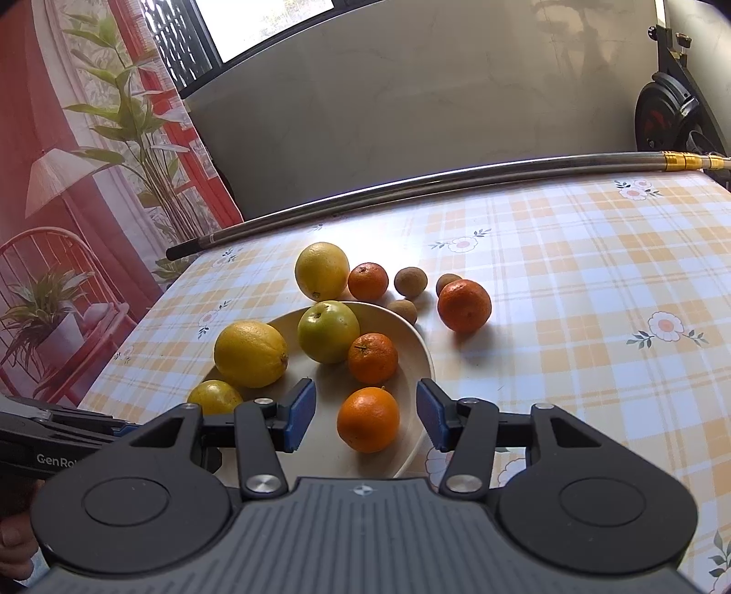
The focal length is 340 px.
Which object has the greater depth, pixel (587, 125) or the mandarin at (368, 419)?
pixel (587, 125)

how far apart the mandarin at (368, 419) and pixel (507, 364)
Measure in mm. Roughly is fine. Number only.
102

How far apart are pixel (486, 202) and pixel (206, 437) in real space, point to point, in mm? Roughly is fine. Number only.
404

Check whether pixel (621, 313) lies at a greater depth than pixel (486, 202).
No.

quick check: pixel (206, 437) or pixel (507, 364) closer to cam?
pixel (206, 437)

